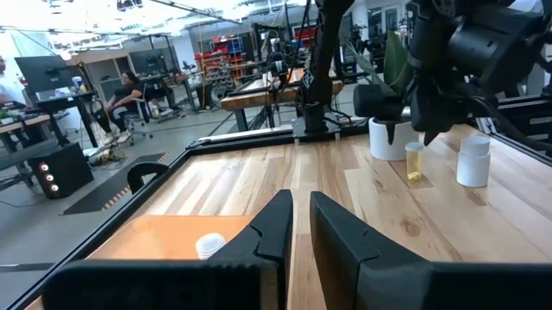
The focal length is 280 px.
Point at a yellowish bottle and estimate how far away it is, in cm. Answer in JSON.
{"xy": [415, 161], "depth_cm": 46.2}
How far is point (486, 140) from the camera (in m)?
0.40
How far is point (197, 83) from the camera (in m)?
5.02
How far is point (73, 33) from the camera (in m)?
4.33
